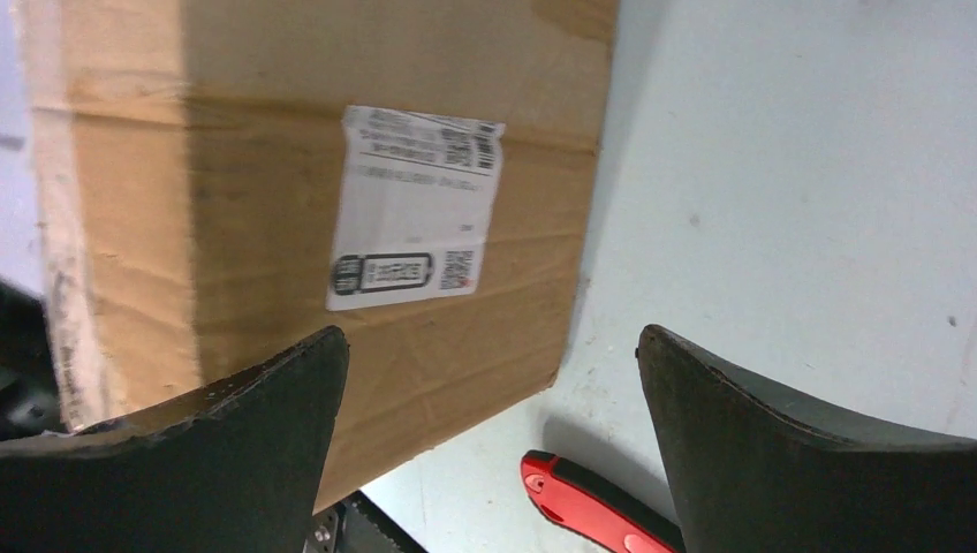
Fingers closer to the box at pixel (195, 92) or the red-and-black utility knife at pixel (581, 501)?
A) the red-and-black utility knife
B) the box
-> B
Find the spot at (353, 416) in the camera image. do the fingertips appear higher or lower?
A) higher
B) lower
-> A
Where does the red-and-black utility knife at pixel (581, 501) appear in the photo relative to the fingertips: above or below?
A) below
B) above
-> A
